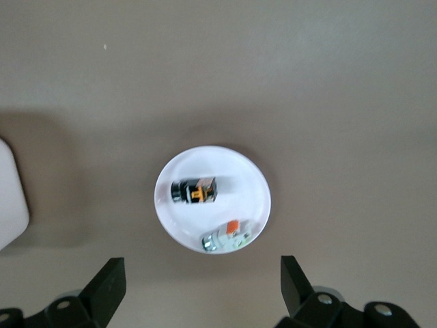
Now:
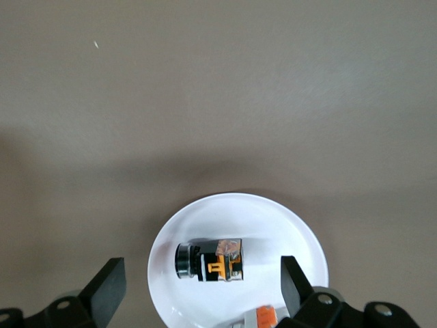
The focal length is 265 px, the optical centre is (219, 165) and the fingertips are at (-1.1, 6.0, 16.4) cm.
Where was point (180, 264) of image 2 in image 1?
[174, 194]
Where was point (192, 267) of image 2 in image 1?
[182, 195]
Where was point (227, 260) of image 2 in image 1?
[204, 189]
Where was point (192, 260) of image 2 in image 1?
[182, 191]
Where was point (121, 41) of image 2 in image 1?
[123, 43]
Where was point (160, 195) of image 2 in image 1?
[158, 149]
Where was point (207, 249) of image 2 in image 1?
[191, 184]
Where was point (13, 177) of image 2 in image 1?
[58, 142]
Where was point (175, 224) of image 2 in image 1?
[170, 169]
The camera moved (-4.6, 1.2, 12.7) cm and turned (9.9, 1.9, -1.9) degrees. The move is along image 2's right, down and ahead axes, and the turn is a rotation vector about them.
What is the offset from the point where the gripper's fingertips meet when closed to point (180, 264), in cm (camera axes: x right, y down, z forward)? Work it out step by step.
In image 1: (174, 194)
Lens distortion: small
Without the rotation = (174, 194) rotated by (-9.9, -1.9, 1.9) degrees = (161, 240)
Disparity in y = 240 − 264 = -24 px
Pixels from centre = 240 − 165 = 75 px
Depth = (focal length × move down − pixels from centre × move ahead) ÷ disparity = (265 × 1.2 − 75 × 12.7) ÷ (-24) = (318 − 952.5) ÷ (-24) = -634.5 ÷ (-24) = 26.4 cm
Right of the camera = (x − centre x) × depth ÷ focal length = (180 − 219) × 26.4 ÷ 265 = -3.9 cm
Down from the camera = (y − centre y) × depth ÷ focal length = (264 − 165) × 26.4 ÷ 265 = 9.9 cm
Offset = (right, down, depth) − fingertips = (-3.9, 9.9, 26.4) − (-1.1, 6.0, 16.4) = (-2.8, 3.9, 10.0) cm
Would the fingertips close on that exact spot? no
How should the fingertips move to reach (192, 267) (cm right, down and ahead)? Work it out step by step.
In image 1: (182, 195)
Lens distortion: small
Without the rotation = (182, 195) rotated by (-9.9, -1.9, 1.9) degrees = (170, 242)
Disparity in y = 242 − 267 = -25 px
Pixels from centre = 242 − 165 = 77 px
Depth = (focal length × move down − pixels from centre × move ahead) ÷ disparity = (265 × 1.2 − 77 × 12.7) ÷ (-25) = (318 − 977.9) ÷ (-25) = -659.9 ÷ (-25) = 26.4 cm
Right of the camera ≈ -2.8 cm
Down from the camera ≈ 10.3 cm
Offset = (right, down, depth) − fingertips = (-2.8, 10.3, 26.4) − (-1.1, 6.0, 16.4) = (-1.7, 4.3, 10.0) cm
Would the fingertips close on that exact spot? no
